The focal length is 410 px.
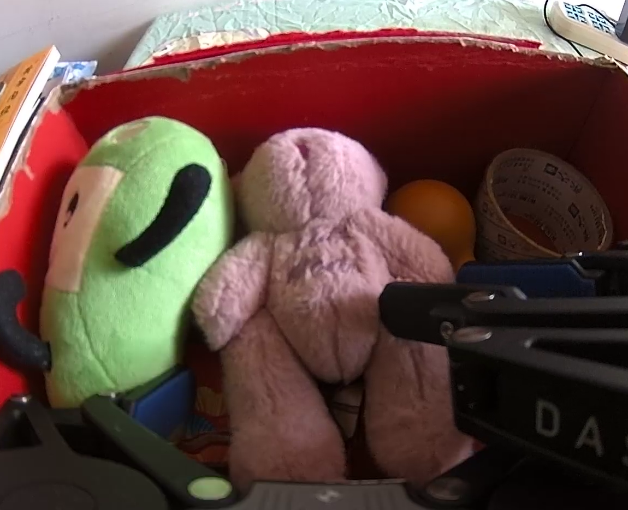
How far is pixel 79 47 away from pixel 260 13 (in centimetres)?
30.5

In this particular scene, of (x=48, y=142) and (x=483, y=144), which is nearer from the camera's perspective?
(x=48, y=142)

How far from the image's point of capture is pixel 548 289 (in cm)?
11.4

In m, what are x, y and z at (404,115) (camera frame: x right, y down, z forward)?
(0.044, -0.070, 0.191)

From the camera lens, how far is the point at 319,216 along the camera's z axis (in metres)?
0.151

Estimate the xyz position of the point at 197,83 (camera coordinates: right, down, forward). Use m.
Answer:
(-0.051, -0.075, 0.162)

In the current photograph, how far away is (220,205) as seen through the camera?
0.494 ft

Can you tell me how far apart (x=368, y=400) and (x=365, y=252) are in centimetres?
5.2

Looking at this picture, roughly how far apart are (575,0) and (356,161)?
26.45 inches

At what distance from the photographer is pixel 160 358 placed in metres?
0.123

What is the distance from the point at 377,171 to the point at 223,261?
7.6 cm

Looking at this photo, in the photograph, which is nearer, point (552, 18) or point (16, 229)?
point (16, 229)

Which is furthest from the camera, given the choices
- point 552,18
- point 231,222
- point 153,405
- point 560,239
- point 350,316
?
point 552,18

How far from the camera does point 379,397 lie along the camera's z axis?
0.131m

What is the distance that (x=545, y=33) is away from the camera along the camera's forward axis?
43.8 centimetres

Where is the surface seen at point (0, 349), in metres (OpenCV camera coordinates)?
(-0.099, 0.028, 0.097)

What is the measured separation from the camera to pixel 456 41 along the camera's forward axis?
15.7cm

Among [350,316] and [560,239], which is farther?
[560,239]

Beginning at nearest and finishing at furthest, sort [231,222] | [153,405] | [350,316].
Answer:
[153,405]
[350,316]
[231,222]

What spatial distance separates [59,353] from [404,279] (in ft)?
0.402

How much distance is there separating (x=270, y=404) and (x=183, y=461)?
5.9 centimetres

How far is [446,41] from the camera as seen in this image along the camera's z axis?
0.157 metres

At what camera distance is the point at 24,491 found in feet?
0.146
